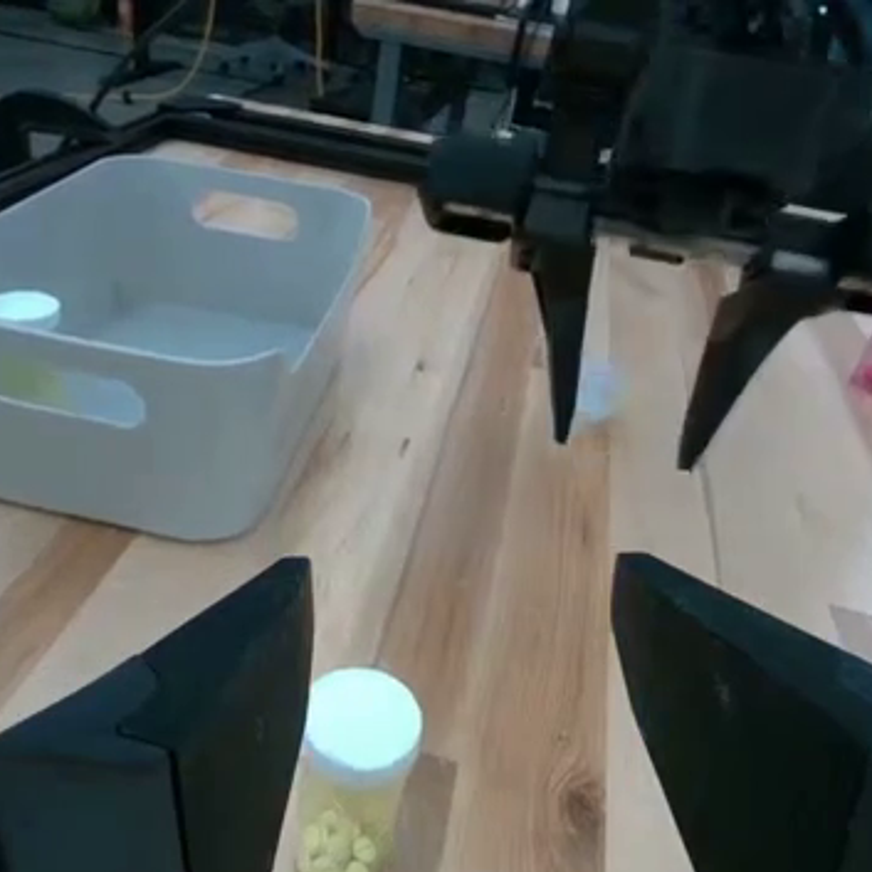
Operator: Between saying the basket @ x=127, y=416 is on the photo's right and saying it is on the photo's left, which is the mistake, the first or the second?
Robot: the first
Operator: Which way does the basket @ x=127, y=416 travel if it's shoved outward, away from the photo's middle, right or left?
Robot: left
